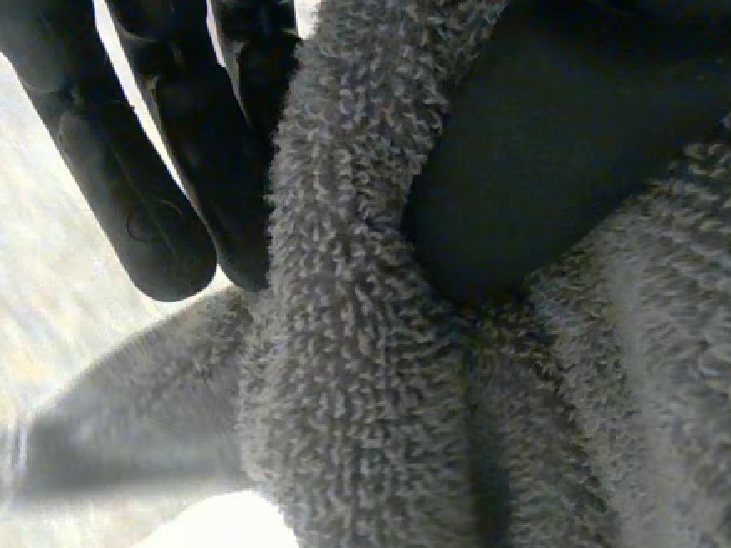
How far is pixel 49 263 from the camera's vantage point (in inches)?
22.01

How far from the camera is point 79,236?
0.567 metres

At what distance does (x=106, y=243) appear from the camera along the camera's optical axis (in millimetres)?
576

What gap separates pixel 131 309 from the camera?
582 mm

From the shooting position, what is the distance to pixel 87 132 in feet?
0.385

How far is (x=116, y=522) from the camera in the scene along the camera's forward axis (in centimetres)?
57.5

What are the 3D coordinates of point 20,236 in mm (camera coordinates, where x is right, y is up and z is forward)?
(-294, 32, 551)

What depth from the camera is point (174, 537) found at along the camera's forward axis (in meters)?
0.576

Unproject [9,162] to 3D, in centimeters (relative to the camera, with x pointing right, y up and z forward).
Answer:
(-30.2, 9.4, 54.8)

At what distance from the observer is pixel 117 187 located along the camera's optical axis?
118 millimetres

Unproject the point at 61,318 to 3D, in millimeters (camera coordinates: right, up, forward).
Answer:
(-265, -39, 562)

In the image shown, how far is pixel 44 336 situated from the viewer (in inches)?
21.92
